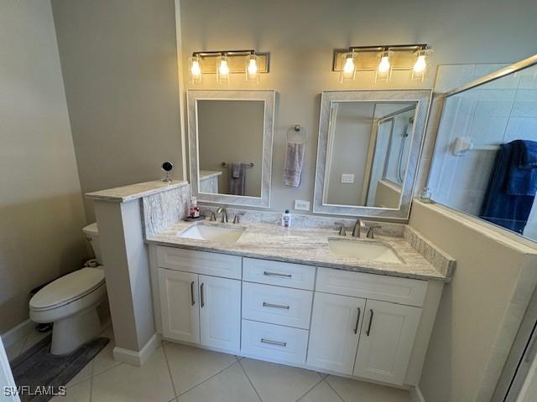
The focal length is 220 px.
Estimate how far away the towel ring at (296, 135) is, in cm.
161.1
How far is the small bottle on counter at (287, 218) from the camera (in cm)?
172.3
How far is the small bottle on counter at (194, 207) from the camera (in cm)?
180.0
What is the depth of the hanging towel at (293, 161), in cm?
162.8
